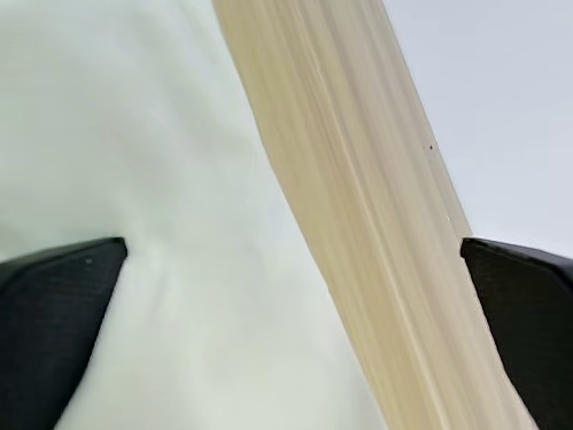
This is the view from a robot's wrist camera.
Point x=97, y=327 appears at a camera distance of 8.0 cm.
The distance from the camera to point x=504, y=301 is 8.1 cm.
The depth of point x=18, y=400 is 6.0 cm.
